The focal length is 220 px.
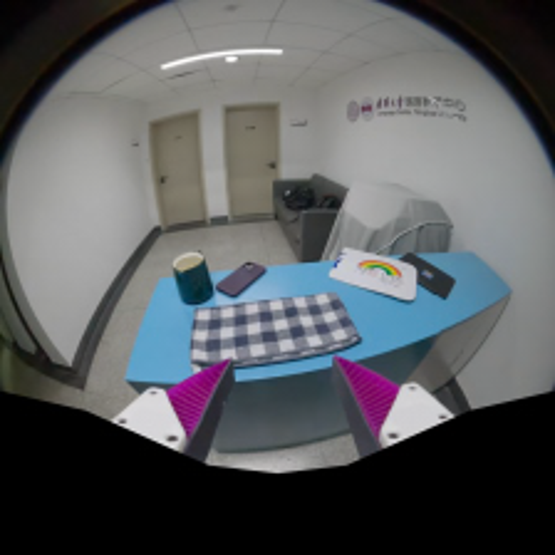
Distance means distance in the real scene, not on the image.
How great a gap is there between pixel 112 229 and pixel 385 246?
2.935 meters

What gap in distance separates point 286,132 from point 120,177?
2724 mm

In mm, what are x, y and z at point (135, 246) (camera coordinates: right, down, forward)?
(-2187, -465, 2773)

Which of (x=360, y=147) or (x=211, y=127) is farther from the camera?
(x=211, y=127)

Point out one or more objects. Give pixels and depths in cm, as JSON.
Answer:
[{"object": "blue table", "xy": [397, 320], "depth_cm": 50.6}, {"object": "grey cabinet", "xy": [308, 216], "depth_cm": 189.5}, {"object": "black-and-white checked towel", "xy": [271, 323], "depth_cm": 49.8}, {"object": "dark phone", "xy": [241, 278], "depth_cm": 65.7}, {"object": "dark green mug", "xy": [189, 276], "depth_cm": 52.4}, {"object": "dark notebook", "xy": [432, 276], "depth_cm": 65.6}]

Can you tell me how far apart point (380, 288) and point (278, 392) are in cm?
41.7

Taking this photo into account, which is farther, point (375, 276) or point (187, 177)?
point (187, 177)

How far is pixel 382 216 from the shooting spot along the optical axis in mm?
1012

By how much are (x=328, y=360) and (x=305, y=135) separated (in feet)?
12.425

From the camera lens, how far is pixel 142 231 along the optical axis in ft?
10.074

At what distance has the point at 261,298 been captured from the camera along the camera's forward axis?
59.6 centimetres

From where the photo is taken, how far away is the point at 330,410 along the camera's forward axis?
23.70 inches

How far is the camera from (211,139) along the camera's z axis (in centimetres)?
292.4

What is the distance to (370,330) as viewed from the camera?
0.486 metres

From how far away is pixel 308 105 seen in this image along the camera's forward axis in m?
2.816

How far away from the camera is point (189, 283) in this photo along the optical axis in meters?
0.533

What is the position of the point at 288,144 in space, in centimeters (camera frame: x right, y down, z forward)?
(18.2, -224.4, 320.1)

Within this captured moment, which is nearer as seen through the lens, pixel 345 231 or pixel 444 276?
pixel 444 276
